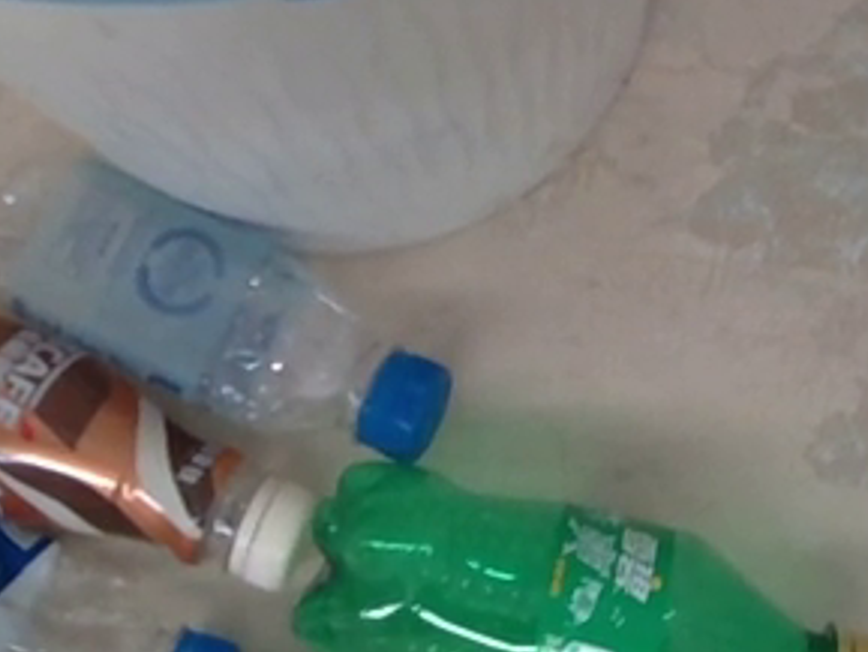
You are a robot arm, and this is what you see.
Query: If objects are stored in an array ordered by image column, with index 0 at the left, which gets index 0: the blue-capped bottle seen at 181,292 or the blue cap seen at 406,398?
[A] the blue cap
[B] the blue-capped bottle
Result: B
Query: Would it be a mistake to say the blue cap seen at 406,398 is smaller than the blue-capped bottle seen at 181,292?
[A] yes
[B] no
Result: B
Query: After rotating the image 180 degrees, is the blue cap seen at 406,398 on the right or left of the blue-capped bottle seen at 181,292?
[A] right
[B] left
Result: B
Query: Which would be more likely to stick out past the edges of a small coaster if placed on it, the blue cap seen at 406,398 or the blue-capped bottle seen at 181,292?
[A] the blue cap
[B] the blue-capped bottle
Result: B
